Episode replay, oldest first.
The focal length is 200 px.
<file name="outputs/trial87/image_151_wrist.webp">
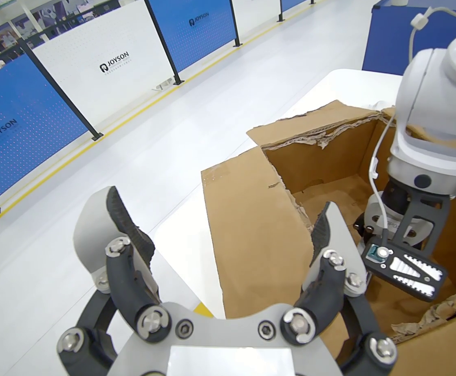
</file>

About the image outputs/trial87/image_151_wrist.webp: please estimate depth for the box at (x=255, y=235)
0.8 ft
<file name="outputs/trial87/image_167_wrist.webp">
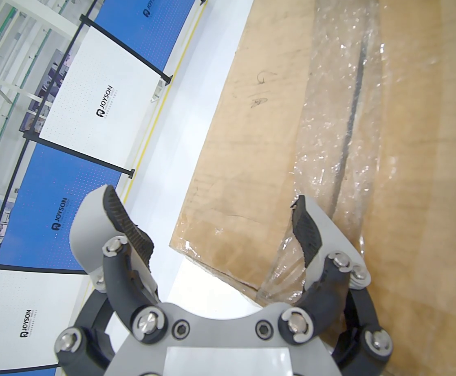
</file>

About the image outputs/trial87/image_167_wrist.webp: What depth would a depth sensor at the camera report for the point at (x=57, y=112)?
6.6 ft
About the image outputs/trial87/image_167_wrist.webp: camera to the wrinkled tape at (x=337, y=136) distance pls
0.4 ft
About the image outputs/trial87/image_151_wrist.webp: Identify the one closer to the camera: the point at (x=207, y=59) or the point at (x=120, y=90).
the point at (x=120, y=90)
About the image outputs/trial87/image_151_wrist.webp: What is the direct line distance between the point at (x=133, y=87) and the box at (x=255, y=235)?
9.3 ft
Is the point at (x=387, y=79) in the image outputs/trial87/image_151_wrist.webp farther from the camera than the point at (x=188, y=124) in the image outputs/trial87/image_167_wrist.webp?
no
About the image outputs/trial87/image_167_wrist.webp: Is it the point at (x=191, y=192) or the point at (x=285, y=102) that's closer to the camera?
the point at (x=285, y=102)
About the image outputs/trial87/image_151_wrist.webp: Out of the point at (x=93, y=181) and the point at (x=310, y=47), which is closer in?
the point at (x=93, y=181)
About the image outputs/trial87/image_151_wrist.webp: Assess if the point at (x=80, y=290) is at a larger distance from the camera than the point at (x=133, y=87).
no
